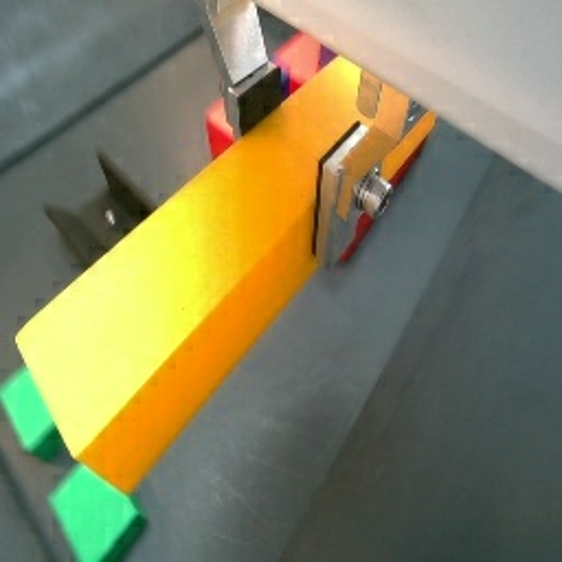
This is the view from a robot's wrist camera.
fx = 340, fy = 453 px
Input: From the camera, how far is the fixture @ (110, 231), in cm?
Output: 43 centimeters.
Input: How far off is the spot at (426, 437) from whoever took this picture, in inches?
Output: 10 inches.
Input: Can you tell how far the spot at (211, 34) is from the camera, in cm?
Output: 13 centimeters.
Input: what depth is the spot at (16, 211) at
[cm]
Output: 46 centimeters.
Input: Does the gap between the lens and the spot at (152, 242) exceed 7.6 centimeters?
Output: Yes.
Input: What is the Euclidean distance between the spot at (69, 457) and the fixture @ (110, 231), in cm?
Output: 20 centimeters.
